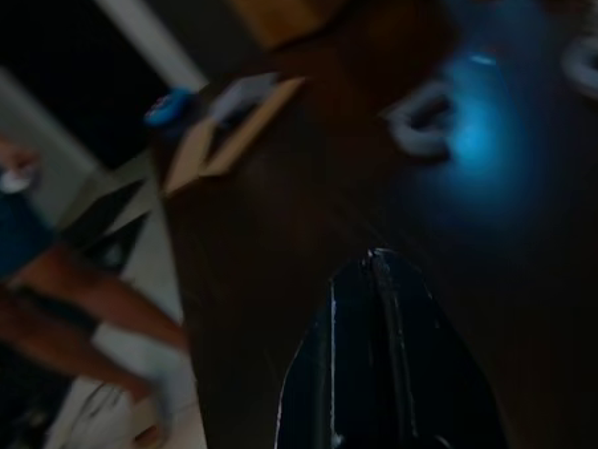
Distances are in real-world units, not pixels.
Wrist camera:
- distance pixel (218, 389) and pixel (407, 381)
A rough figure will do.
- around 27cm
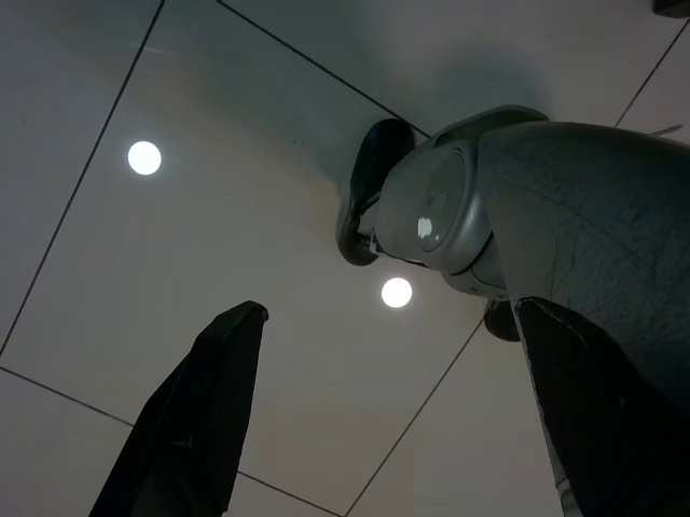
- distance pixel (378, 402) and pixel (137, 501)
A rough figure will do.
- around 63cm
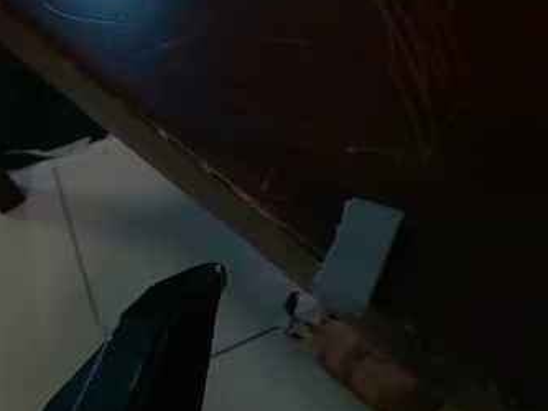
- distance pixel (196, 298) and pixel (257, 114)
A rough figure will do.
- around 5cm
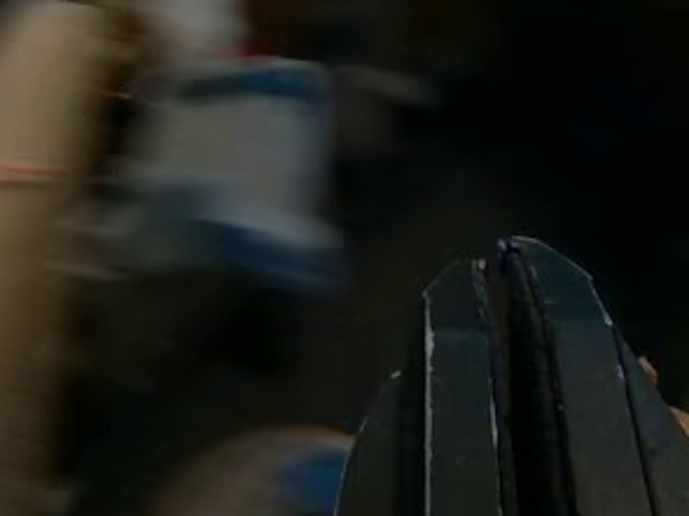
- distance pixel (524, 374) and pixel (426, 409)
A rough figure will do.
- around 1cm
